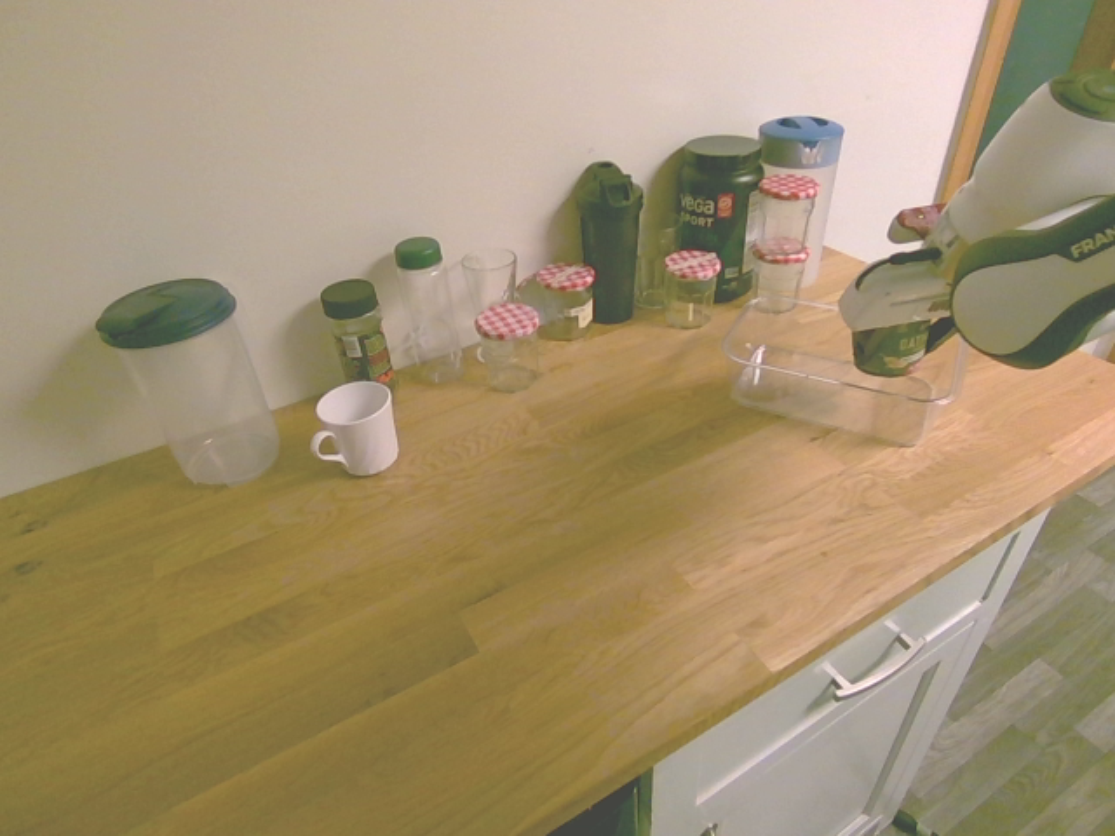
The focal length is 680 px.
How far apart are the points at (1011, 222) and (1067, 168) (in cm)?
5.8
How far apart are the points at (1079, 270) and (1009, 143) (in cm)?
14.4
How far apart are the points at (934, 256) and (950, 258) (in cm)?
1.5
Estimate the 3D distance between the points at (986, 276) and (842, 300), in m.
0.205
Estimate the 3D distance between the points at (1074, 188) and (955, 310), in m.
0.117
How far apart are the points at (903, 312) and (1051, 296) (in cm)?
22.4
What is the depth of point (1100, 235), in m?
0.399
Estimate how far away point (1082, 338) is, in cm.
44.7
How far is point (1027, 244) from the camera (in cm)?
44.1
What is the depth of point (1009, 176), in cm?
51.0
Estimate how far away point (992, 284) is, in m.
0.463
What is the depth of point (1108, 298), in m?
0.409
